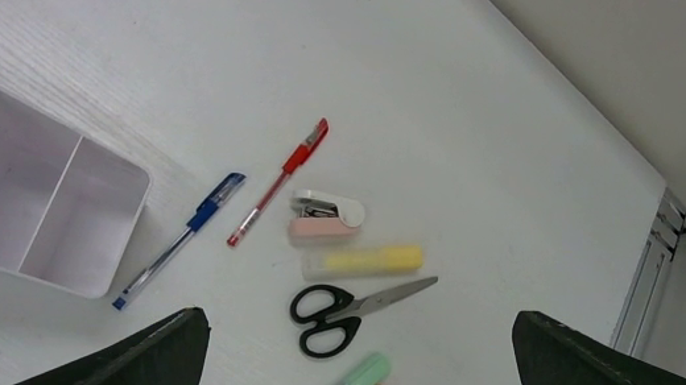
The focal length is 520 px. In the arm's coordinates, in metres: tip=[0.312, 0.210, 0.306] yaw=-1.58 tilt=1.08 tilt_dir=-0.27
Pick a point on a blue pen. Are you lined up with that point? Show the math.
Blue pen: at (234, 181)
Where the gripper would land if lowered straight down: (204, 330)
Offset right in the image ≈ 0.019 m
Offset up in the image ≈ 0.125 m
Image right, in the arm's axes = (cos(yaw), sin(yaw)) = (cos(-1.58), sin(-1.58)) = (-0.009, -1.000)
Image up, in the arm's axes = (-sin(yaw), cos(yaw)) = (1.000, -0.009)
Move = offset right × image right + offset up × image up = 0.019 × (-0.009, -1.000) + 0.125 × (1.000, -0.009) = (0.125, -0.020) m
New position = tip + move = (0.312, 0.210) + (0.125, -0.020) = (0.437, 0.190) m
Distance to move = √(0.125² + (-0.020)²) = 0.127 m
Lined up (within 0.02 m)? 0.127 ≥ 0.02, so no
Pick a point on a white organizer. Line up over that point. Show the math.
White organizer: at (49, 220)
Where the gripper would land if lowered straight down: (204, 330)
Offset right in the image ≈ -0.108 m
Offset up in the image ≈ 0.067 m
Image right, in the arm's axes = (cos(yaw), sin(yaw)) = (cos(-1.58), sin(-1.58)) = (-0.009, -1.000)
Image up, in the arm's axes = (-sin(yaw), cos(yaw)) = (1.000, -0.009)
Move = offset right × image right + offset up × image up = -0.108 × (-0.009, -1.000) + 0.067 × (1.000, -0.009) = (0.068, 0.107) m
New position = tip + move = (0.312, 0.210) + (0.068, 0.107) = (0.380, 0.317) m
Distance to move = √(0.068² + 0.107²) = 0.127 m
Lined up to begin with (within 0.02 m)? 0.127 ≥ 0.02, so no
